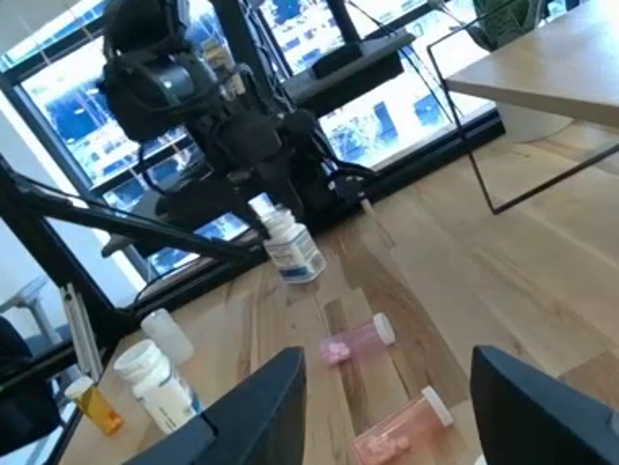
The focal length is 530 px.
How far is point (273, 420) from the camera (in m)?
0.074
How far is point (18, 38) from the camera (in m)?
2.303
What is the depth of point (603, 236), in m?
0.425
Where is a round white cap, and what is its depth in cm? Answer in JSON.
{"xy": [431, 397], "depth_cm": 33.7}
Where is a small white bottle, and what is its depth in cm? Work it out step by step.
Position in the image: (298, 259)
Opposite edges: (271, 213), (310, 280)
Apparent size = sqrt((310 - 271)^2 + (280 - 213)^2) = 78 px
Real size ≈ 8.7 cm
Distance from the camera = focal length * real size / apparent size = 530 * 8.7 / 78 = 59.1 cm
